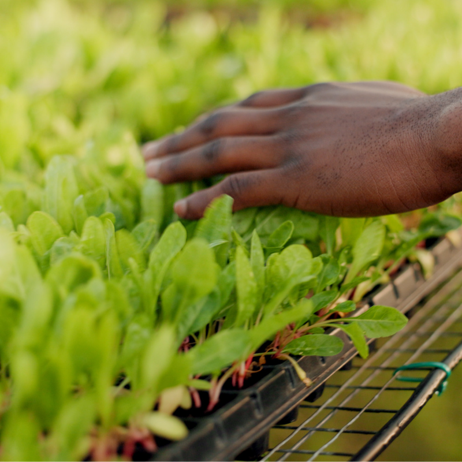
Input: What's the camera's distance to the red plant stem at 218,387? Answer in millimetres. Digits only.
Output: 397
Input: The spinach-like leaf at 191,277 to the green leaf at 164,256, how far? Answer in millimetres. Digits only.
Output: 40
Input: Work out which of the spinach-like leaf at 191,277 and the green wire twist tie at 425,367 is closer to the camera.
Output: spinach-like leaf
